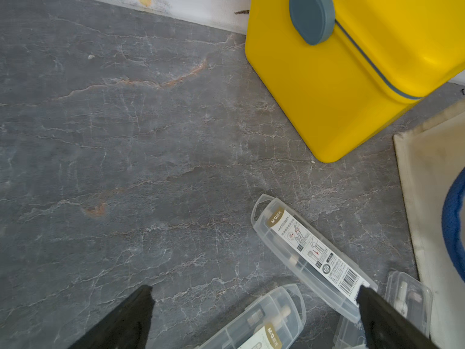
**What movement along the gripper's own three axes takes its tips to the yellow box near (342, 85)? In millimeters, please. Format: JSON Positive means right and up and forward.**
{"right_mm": 76, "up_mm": 77, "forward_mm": 132}

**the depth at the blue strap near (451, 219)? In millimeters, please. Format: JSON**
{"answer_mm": 182}

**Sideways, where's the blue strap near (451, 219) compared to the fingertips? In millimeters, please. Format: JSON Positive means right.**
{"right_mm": 176}

